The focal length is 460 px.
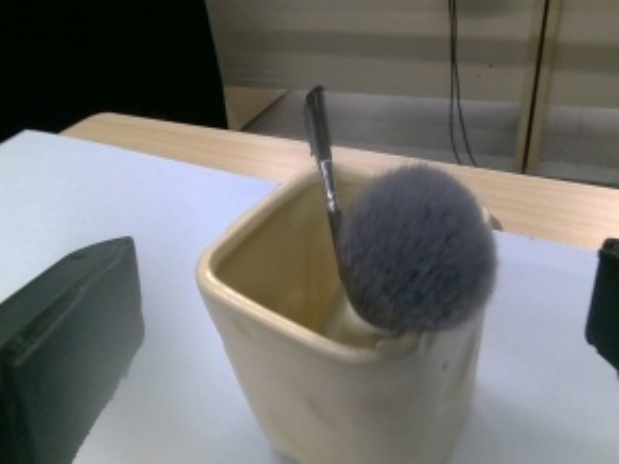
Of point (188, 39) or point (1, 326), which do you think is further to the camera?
point (188, 39)

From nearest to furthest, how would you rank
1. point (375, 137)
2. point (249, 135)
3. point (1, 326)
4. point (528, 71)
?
point (1, 326) → point (249, 135) → point (528, 71) → point (375, 137)

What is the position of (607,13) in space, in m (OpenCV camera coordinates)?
(0.712, -0.522, 1.068)

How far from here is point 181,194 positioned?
40.3 centimetres

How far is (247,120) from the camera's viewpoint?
1941 mm

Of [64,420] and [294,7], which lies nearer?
[64,420]

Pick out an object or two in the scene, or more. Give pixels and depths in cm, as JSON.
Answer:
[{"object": "cream ceramic cup", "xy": [349, 360], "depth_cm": 12.0}, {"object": "grey fluffy brush", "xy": [417, 247], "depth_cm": 8.6}]

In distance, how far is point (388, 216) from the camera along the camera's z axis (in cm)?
9.0

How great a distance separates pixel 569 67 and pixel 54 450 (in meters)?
1.404

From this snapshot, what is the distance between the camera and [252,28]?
5.091ft

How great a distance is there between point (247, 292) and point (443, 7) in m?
1.273

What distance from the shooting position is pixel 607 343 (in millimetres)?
86

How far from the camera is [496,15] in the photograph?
1.176 meters

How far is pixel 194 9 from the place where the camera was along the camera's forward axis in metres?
1.206

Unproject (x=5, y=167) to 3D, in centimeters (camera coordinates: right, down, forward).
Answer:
(-33.1, -7.1, 50.7)

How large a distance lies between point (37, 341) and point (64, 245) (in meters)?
0.349

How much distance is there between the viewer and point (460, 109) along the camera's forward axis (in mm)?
1391

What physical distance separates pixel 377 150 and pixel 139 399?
1488mm
